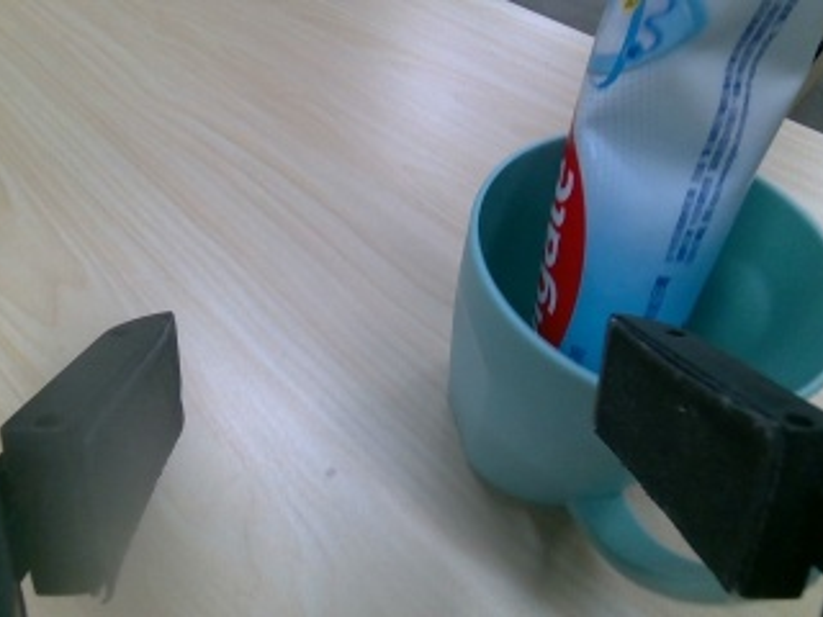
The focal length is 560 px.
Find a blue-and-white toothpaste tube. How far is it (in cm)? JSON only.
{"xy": [700, 62], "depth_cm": 13.0}
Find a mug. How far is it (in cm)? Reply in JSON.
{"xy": [772, 314], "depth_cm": 14.6}
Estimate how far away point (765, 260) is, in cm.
14.6
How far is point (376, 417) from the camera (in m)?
0.219
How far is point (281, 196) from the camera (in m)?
0.290
